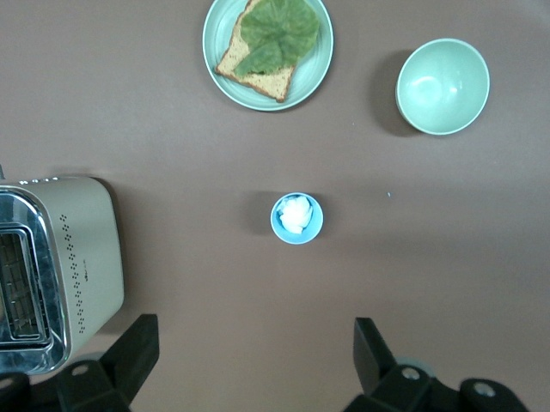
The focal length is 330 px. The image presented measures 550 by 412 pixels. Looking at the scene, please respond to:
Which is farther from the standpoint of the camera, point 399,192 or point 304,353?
point 304,353

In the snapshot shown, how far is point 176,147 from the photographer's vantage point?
55.5 cm

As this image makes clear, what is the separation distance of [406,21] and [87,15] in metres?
0.504

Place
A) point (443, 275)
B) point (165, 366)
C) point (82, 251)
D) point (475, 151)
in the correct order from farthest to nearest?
point (165, 366) → point (443, 275) → point (475, 151) → point (82, 251)

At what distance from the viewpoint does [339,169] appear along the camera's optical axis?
21.94 inches

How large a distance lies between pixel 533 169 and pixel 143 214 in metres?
0.664

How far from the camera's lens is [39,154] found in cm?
55.9

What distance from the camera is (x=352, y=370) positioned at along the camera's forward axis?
0.617 meters

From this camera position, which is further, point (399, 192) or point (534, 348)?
point (534, 348)

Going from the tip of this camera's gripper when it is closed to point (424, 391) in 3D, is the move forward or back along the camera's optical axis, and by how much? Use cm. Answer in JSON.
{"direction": "back", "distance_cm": 6.6}

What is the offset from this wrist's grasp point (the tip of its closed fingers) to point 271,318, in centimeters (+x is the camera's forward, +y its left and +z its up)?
(43.9, 0.0, -13.6)

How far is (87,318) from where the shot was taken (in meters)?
0.472

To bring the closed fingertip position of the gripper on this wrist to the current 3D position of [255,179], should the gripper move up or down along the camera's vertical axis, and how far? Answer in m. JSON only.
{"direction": "up", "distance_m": 0.113}

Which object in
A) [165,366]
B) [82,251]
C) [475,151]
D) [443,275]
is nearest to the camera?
[82,251]

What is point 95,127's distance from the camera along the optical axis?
55.1cm

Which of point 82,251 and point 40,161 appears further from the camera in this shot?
point 40,161

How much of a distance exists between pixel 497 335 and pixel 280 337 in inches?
15.57

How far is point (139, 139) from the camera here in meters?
0.553

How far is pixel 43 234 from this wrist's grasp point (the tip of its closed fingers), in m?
0.366

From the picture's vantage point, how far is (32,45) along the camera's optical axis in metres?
0.530

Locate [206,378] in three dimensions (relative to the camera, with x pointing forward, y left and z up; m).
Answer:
(0.625, 0.134, -0.318)

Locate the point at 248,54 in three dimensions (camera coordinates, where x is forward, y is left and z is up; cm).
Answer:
(50.3, 4.4, 23.6)

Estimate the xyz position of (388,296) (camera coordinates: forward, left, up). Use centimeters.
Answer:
(59.3, -19.7, -15.5)

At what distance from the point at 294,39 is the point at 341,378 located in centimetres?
59.2

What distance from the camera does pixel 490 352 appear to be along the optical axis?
0.608m

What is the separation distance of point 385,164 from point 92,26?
52.2 centimetres

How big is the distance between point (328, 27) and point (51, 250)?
19.54 inches
